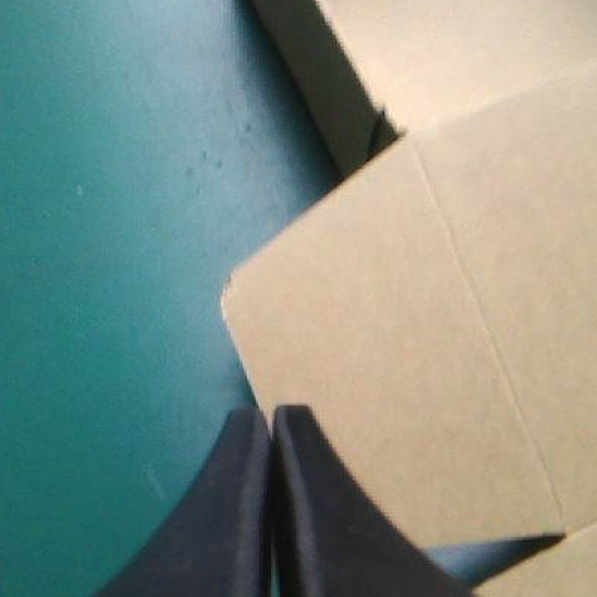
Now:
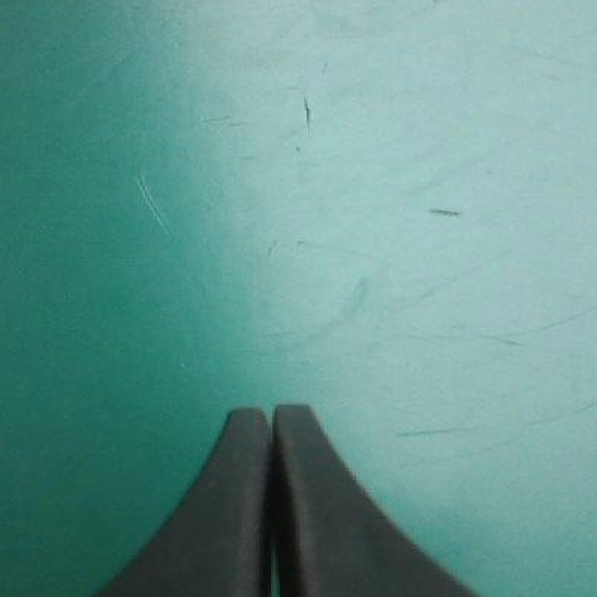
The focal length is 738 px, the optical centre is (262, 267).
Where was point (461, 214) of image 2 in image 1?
hidden
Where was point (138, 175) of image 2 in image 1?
[140, 471]
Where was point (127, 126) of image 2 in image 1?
[133, 439]
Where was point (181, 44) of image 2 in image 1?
[165, 384]
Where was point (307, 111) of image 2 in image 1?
hidden
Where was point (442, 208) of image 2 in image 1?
hidden
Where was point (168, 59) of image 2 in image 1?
[157, 394]
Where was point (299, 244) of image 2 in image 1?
hidden
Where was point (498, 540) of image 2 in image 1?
out of view
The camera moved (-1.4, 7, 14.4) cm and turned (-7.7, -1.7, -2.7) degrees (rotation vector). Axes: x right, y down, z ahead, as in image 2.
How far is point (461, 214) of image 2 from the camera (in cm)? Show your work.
In image 1: hidden, so can't triangulate
Depth by eye ≈ 20.3 cm
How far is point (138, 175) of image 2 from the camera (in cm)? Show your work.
In image 1: (140, 471)
Lens distortion: small
Without the rotation = (140, 471) rotated by (7.7, 1.7, 2.7) degrees = (158, 362)
Disparity in y = 362 − 175 = 187 px
Pixels from centre = 362 − 267 = 95 px
Depth = (focal length × move down − pixels from centre × move ahead) / disparity = (738 × 7 − 95 × 14.4) / 187 = (5166 − 1368) / 187 = 3798 / 187 = 20.3 cm
